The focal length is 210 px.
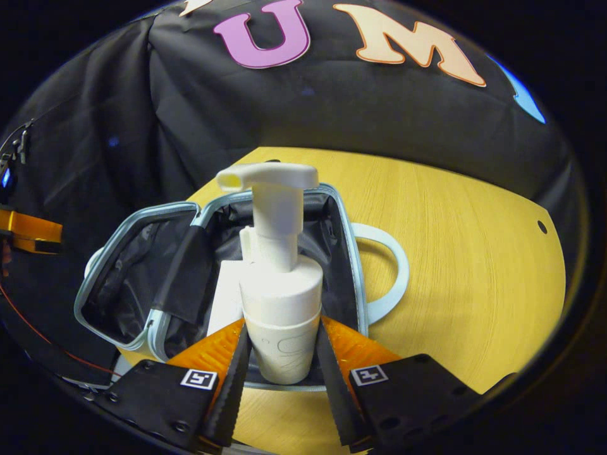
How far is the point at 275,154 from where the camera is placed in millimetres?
577

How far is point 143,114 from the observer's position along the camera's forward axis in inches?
17.13

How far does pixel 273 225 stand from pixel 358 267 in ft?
0.48

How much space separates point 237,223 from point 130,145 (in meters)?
0.57

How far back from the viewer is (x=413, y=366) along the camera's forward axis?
0.06 m

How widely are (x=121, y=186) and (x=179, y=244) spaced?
0.57 m

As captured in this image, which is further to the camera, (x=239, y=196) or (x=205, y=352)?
(x=239, y=196)

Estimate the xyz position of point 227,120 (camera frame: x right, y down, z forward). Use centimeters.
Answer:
(-23.5, -40.5, 54.3)

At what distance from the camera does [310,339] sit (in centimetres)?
11.0

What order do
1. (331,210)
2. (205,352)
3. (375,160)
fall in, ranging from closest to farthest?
(205,352), (331,210), (375,160)

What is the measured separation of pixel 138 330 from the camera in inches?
7.15

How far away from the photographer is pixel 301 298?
3.54 inches

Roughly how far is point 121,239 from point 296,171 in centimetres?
40.7

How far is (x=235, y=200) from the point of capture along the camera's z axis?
1.062 ft

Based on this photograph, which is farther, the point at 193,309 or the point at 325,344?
the point at 193,309

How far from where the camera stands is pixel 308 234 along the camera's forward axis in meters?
0.32

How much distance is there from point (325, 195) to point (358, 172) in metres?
0.22

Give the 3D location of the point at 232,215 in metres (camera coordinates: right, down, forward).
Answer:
(-0.123, -0.025, 0.335)

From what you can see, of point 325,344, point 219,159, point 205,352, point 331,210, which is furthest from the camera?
point 219,159

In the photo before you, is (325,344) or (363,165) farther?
(363,165)

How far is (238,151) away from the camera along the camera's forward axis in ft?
2.13

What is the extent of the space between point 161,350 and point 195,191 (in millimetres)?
792

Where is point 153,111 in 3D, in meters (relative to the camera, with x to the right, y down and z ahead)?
(-0.544, -0.518, 0.480)
